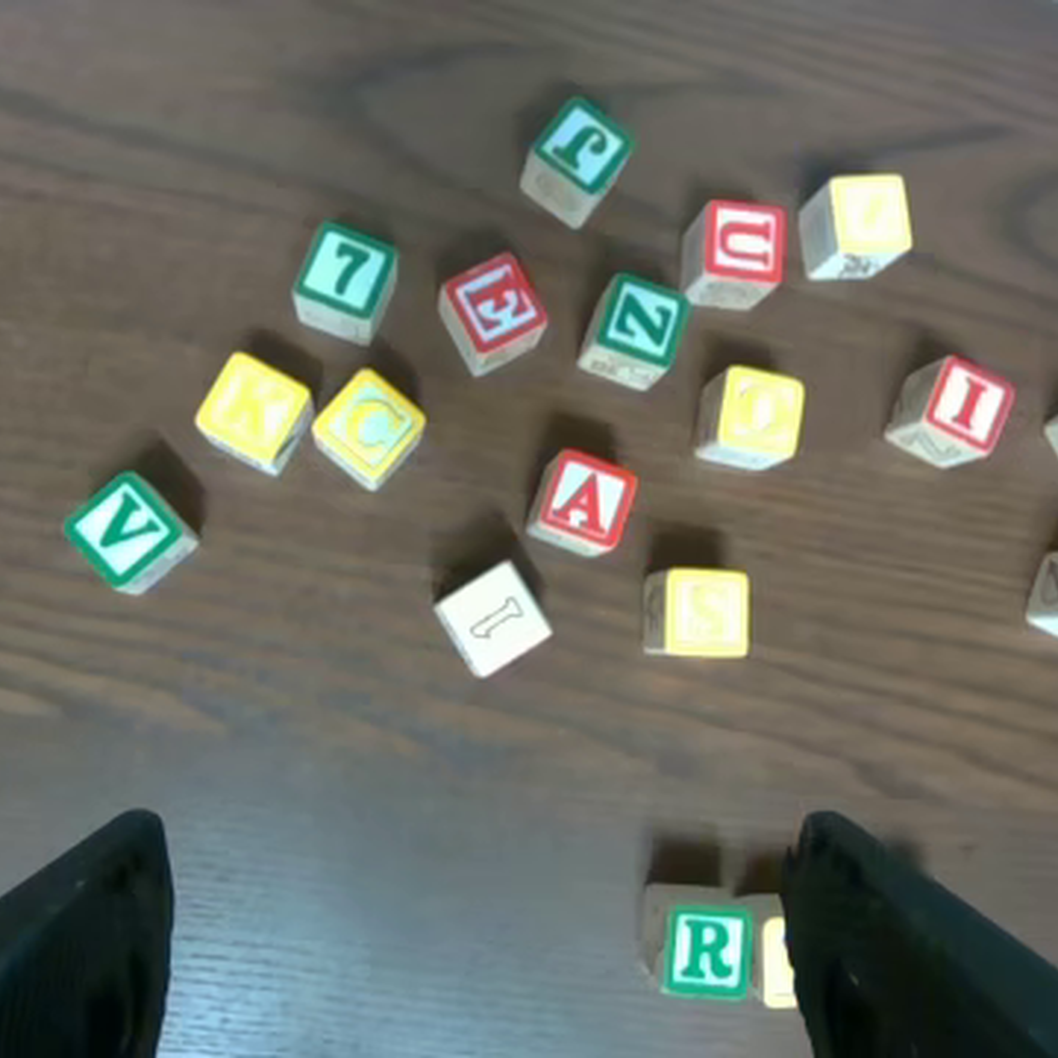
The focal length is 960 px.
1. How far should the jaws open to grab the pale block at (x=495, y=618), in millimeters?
roughly 31 millimeters
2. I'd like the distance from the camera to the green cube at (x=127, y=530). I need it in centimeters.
roughly 32.2 centimeters
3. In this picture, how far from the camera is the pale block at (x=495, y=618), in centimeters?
roughly 33.1 centimeters
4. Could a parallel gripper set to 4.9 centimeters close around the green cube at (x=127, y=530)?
yes
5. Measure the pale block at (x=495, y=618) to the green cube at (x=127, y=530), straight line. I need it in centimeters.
roughly 12.8 centimeters
